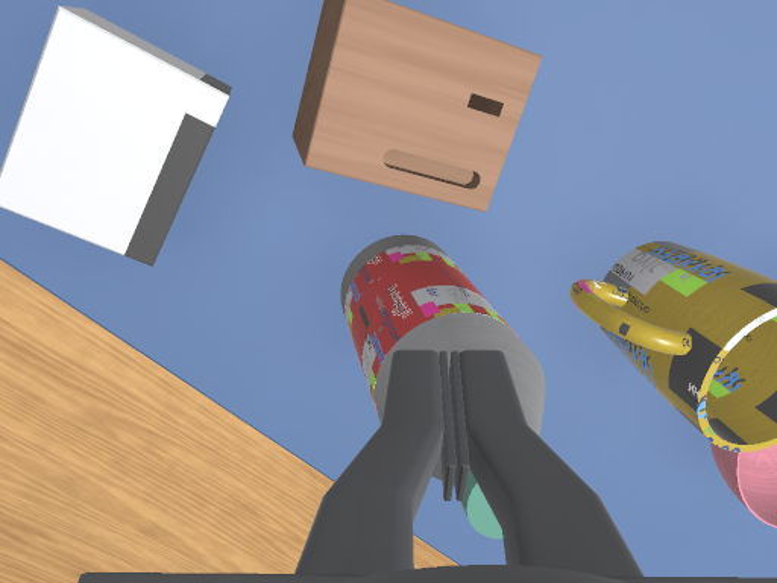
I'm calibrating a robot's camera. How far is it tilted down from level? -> 63°
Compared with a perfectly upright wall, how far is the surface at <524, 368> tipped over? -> 30°
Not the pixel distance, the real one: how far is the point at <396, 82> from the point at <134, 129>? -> 0.092 m
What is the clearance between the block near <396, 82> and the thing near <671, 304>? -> 0.070 m
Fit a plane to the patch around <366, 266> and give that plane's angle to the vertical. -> 0°
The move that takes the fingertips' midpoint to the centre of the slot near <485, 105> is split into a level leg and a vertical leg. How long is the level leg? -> 0.058 m
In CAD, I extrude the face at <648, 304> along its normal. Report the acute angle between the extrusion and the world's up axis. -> 86°
